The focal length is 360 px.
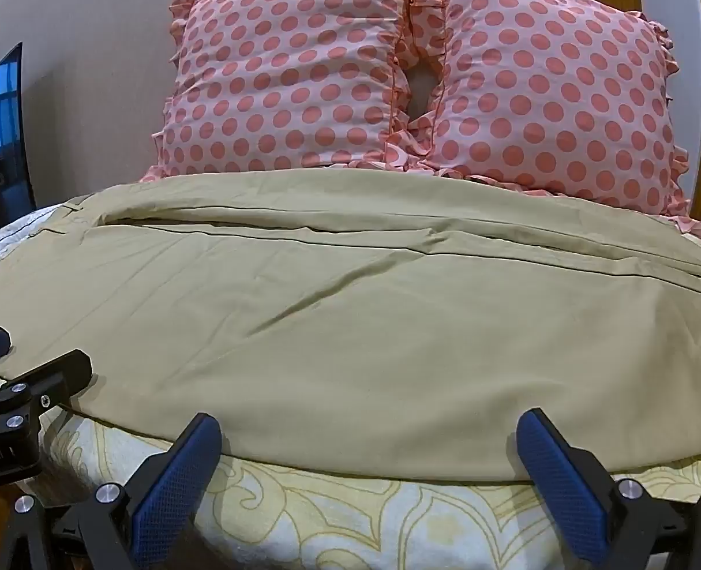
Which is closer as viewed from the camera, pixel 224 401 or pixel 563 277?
pixel 224 401

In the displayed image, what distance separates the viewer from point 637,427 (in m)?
0.093

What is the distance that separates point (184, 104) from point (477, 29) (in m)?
0.477

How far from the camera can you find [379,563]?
72 millimetres

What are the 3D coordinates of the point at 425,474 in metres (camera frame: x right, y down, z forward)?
(0.022, 0.056, 0.094)

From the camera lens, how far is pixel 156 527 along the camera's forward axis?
2.32 inches

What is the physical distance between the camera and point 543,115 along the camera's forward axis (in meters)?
0.372

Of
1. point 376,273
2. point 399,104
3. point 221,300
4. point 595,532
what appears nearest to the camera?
point 595,532

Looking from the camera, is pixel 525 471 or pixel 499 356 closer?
pixel 525 471

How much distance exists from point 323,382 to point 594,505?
0.101 metres

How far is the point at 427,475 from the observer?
94 mm

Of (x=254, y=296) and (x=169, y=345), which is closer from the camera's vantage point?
(x=169, y=345)

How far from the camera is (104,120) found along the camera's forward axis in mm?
670

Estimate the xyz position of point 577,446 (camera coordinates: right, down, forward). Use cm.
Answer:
(7.6, 5.3, 9.2)

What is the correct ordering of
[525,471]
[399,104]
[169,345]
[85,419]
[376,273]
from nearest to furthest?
1. [525,471]
2. [85,419]
3. [169,345]
4. [376,273]
5. [399,104]

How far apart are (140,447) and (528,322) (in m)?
0.180

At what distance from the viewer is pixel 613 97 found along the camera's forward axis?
33.3 centimetres

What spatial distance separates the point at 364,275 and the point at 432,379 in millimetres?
94

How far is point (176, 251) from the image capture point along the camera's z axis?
0.249 m

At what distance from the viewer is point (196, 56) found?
49.1 centimetres

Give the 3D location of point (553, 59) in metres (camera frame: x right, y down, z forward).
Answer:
(0.263, -0.312, 0.348)

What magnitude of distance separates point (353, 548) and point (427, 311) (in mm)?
120

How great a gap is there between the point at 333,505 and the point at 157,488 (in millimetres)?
50
